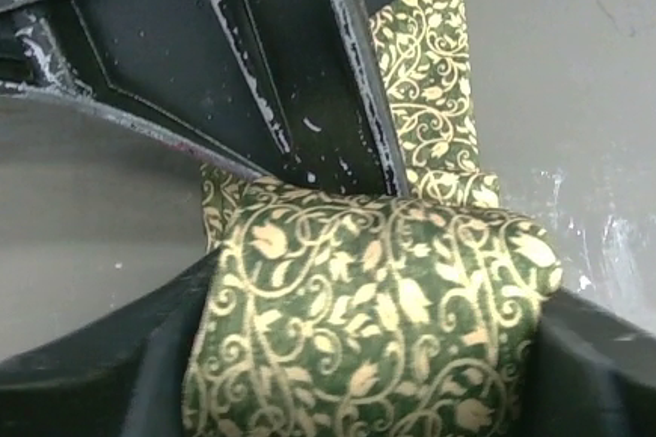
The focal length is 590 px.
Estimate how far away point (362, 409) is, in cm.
9.4
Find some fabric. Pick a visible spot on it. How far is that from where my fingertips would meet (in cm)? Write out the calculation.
Where the fingertips would meet: pixel (361, 254), depth ≈ 14.9 cm
Fabric: pixel (371, 321), depth ≈ 9.6 cm
Ahead = object depth - fingertip depth = 9.6 - 14.9 = -5.3 cm
Right of the fingertips ≈ 0.1 cm
Down from the fingertips ≈ 0.4 cm
Straight-line distance = √(ahead² + right² + down²) = √((-5.3)² + 0.1² + 0.4²) = 5.3 cm
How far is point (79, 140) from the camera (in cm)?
16.9
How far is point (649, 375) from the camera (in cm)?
6.6
